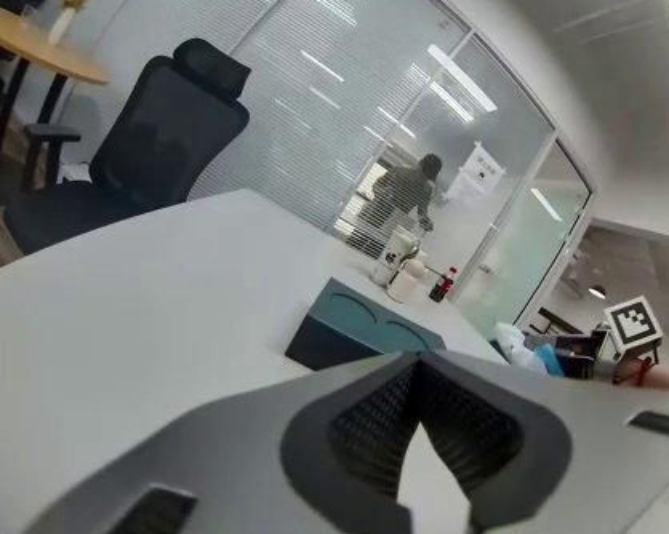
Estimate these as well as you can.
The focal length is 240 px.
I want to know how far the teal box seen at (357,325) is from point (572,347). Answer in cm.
31.1
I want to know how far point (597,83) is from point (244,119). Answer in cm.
299.1
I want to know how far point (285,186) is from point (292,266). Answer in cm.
98.4
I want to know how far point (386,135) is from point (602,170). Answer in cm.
237.4
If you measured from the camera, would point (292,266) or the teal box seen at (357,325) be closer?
teal box seen at (357,325)
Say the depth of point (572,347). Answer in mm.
231
